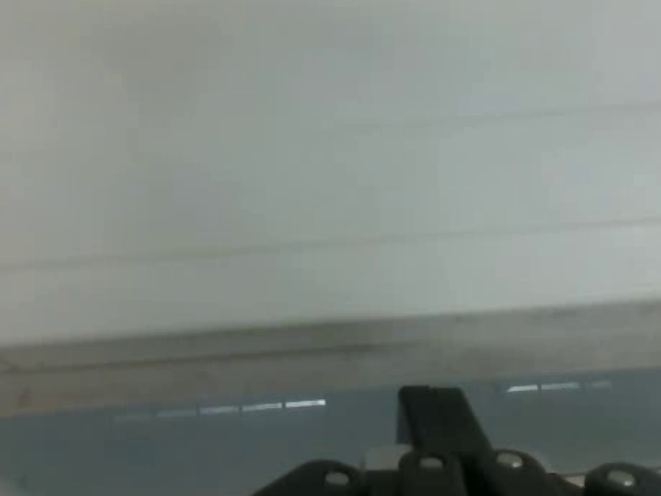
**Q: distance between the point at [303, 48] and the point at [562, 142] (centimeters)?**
Looks like 7.6 centimeters.

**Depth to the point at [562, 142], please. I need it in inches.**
That's 9.4 inches.

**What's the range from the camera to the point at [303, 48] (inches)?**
Somewhere near 9.9 inches.

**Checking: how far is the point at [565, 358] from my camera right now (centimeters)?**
24.4 centimeters from the camera.

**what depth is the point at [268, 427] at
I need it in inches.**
Approximately 18.5 inches.

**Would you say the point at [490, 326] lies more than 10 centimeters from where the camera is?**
Yes

